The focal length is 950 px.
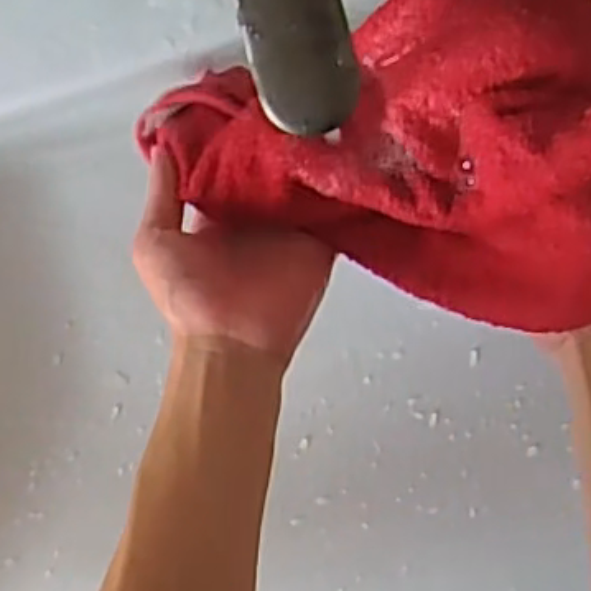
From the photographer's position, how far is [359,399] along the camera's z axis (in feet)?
2.093

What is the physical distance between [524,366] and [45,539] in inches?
13.44

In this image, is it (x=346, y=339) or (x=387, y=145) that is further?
(x=346, y=339)

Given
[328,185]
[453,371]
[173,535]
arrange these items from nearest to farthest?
[173,535]
[328,185]
[453,371]

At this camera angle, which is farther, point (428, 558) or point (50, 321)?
point (50, 321)

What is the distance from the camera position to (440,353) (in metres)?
0.636

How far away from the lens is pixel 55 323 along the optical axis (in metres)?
0.673

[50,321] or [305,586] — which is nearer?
[305,586]

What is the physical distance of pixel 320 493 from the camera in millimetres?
606

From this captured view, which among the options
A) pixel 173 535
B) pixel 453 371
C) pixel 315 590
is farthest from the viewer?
pixel 453 371

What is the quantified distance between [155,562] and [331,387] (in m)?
0.269

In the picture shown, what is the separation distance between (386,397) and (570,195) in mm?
242

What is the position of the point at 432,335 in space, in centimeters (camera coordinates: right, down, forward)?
(9.2, 2.7, 64.2)

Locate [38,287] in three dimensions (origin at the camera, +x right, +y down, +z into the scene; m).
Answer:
(-0.179, -0.005, 0.671)

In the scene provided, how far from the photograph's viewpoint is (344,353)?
2.139ft

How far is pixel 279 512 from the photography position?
1.980ft

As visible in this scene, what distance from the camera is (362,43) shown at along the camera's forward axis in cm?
49.3

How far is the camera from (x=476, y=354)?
629mm

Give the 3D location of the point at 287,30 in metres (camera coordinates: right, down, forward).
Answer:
(-0.003, -0.112, 0.409)

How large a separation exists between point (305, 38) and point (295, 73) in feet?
0.049

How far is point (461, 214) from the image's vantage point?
46.8 cm

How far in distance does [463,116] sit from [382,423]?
9.19 inches

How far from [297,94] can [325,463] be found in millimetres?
284
